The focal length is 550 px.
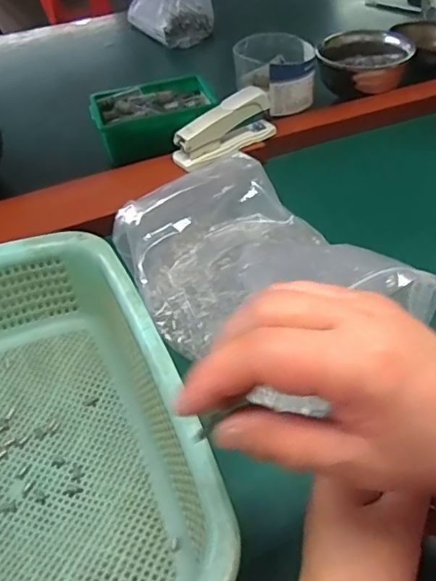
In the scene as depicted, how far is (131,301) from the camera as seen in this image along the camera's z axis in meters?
0.374

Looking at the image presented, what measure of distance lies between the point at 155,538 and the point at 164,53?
0.847 m

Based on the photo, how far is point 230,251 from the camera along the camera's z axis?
46.9 cm

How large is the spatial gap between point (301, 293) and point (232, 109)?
41.9 centimetres

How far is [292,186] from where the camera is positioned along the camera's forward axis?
0.777 m

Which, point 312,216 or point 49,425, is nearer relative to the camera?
point 49,425

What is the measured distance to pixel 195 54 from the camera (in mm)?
980

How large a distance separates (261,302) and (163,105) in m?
0.503

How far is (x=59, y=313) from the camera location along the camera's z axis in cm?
44.8

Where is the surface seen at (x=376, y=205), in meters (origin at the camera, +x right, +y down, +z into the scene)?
(0.229, -0.124, 0.777)

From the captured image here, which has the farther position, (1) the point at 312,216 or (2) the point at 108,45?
(2) the point at 108,45

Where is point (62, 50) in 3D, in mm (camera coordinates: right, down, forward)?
(-268, -415, 941)

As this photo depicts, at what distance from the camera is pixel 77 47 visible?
0.945m

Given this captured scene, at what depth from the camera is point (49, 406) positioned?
0.407m

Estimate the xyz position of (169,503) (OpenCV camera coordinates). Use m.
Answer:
(-0.029, 0.128, 0.340)

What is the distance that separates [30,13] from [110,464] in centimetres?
220.7

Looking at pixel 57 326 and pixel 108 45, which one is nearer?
pixel 57 326

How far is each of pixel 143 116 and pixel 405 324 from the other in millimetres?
499

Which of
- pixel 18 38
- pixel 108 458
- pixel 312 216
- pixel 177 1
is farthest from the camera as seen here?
pixel 18 38

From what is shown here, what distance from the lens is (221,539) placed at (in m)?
0.256

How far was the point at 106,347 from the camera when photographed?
425 mm

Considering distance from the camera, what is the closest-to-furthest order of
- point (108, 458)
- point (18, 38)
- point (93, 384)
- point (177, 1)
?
point (108, 458), point (93, 384), point (177, 1), point (18, 38)

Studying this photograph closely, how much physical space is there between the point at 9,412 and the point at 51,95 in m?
0.721
